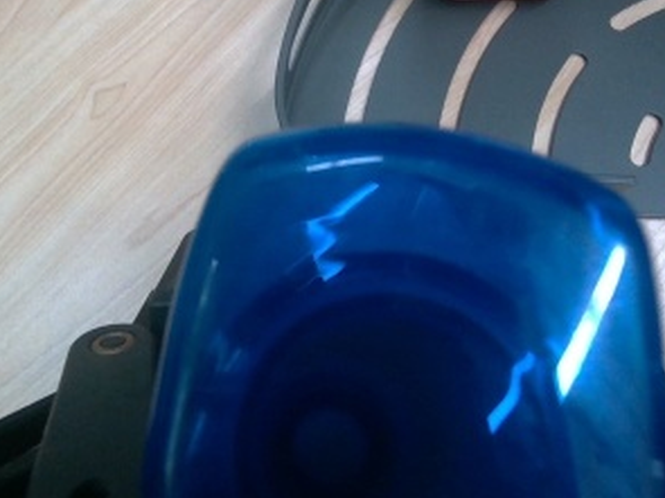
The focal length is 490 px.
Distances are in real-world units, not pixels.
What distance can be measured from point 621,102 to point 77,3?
0.825 feet

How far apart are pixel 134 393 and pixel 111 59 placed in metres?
0.200

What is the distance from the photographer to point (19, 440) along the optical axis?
2.46 inches

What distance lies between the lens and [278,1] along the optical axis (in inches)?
8.91

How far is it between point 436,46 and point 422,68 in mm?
14

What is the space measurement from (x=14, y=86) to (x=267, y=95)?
4.56 inches

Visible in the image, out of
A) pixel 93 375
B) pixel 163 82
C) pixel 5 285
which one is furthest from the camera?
pixel 163 82

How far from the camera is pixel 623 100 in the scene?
0.736 feet

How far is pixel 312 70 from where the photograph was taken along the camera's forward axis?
0.719 feet

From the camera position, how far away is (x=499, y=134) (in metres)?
0.218

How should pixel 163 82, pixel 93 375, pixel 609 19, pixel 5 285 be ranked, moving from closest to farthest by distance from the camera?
pixel 93 375 → pixel 5 285 → pixel 163 82 → pixel 609 19

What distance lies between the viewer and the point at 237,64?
0.218 m

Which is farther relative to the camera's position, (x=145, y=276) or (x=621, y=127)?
(x=621, y=127)

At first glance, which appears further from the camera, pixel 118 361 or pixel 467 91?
pixel 467 91

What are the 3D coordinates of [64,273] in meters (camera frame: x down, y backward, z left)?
(0.010, -0.191, 0.111)

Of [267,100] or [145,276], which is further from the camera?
[267,100]

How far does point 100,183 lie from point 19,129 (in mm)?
47

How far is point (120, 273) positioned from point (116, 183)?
0.040 metres

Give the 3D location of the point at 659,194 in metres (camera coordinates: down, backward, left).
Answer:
(-0.022, -0.215, -0.134)

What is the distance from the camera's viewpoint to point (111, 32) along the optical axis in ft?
0.714

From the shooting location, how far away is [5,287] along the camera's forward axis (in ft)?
0.618

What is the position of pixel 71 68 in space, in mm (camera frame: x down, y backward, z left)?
(-83, -212, 120)

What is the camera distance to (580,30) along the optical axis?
232 millimetres
